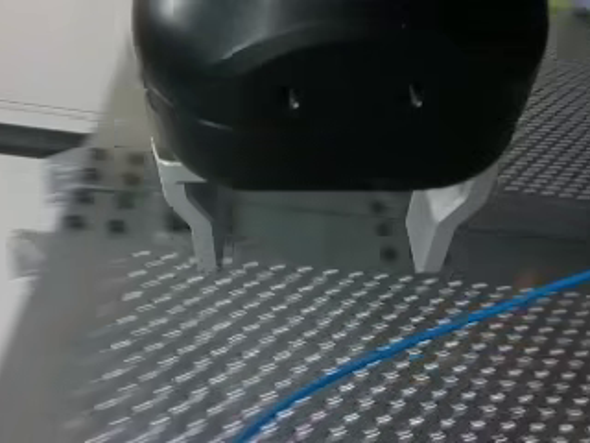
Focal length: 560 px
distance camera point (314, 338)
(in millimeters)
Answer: Approximately 368 millimeters.
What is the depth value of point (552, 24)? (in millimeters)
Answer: 1006 millimeters or so.
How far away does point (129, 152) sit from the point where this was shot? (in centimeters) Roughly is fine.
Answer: I'd say 49 centimeters.
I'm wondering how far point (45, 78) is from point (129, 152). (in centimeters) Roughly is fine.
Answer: ~16 centimeters
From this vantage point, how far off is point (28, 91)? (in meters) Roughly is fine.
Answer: Looks like 0.54 meters.
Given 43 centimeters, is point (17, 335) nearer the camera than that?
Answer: Yep
